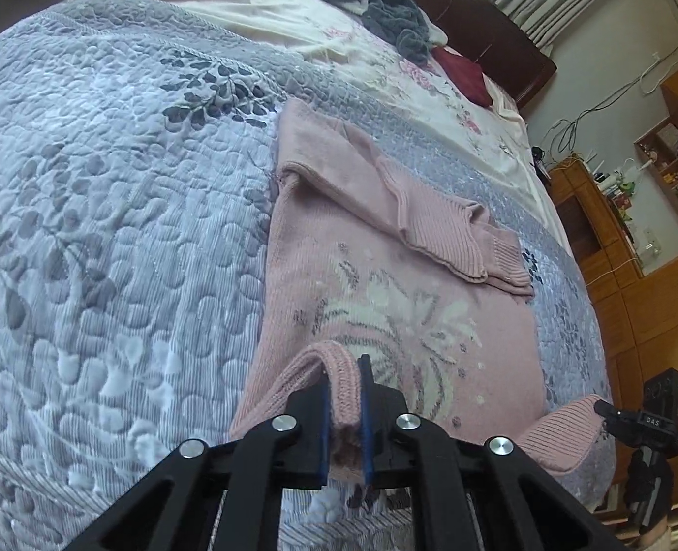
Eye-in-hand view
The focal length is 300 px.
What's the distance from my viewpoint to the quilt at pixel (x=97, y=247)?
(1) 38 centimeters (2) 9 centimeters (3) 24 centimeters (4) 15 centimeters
(4)
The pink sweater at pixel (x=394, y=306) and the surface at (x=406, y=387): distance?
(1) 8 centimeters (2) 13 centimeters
(1)
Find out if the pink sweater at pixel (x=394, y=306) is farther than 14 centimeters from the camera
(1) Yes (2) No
(1)
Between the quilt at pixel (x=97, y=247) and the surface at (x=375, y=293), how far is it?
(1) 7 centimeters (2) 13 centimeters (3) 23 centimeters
(3)
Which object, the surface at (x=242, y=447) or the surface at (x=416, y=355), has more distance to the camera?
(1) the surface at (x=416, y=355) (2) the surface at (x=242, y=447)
(1)
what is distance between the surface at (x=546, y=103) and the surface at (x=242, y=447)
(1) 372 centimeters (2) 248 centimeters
(2)
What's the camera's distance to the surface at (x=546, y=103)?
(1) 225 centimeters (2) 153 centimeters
(2)
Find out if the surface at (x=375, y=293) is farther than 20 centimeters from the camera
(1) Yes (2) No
(1)
